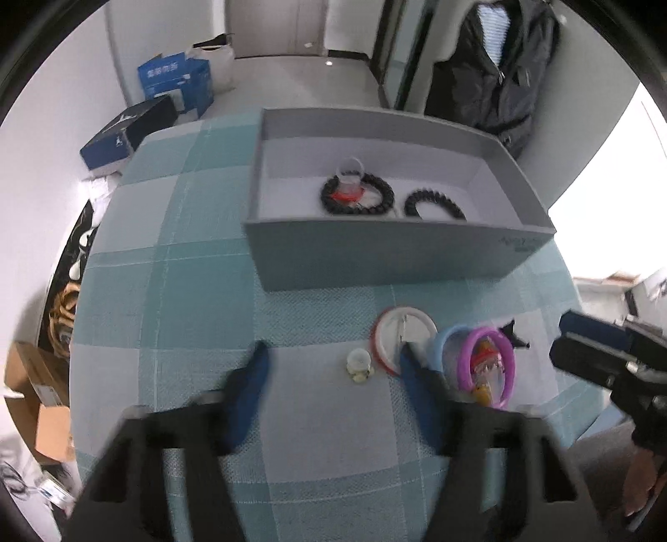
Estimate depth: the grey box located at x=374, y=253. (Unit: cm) Roughly 11.9 centimetres.
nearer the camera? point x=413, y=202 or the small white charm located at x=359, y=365 The small white charm located at x=359, y=365.
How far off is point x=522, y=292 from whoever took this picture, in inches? Roughly 6.5 inches.
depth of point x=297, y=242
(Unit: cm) Roughly 10.4 centimetres.
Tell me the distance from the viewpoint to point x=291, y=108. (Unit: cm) Roughly 13.0 centimetres.
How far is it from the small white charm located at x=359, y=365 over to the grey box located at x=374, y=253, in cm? Roughly 5.6 centimetres.
